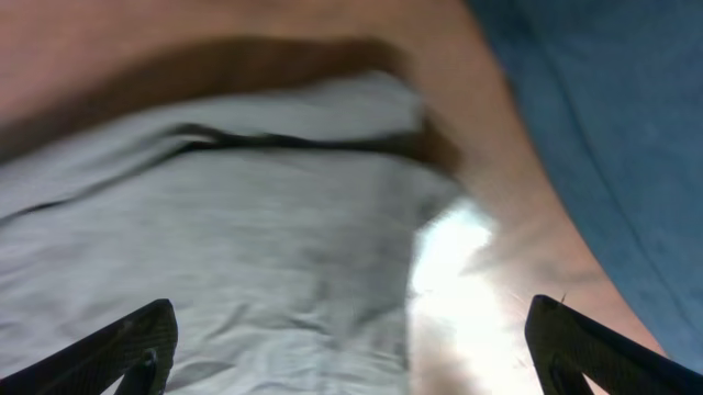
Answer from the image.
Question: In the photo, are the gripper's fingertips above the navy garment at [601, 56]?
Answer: no

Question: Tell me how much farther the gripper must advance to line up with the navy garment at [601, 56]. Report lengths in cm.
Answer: 12.8 cm

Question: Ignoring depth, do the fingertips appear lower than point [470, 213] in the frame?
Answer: yes

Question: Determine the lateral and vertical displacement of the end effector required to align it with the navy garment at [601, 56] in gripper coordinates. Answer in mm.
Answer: right 132 mm, up 61 mm

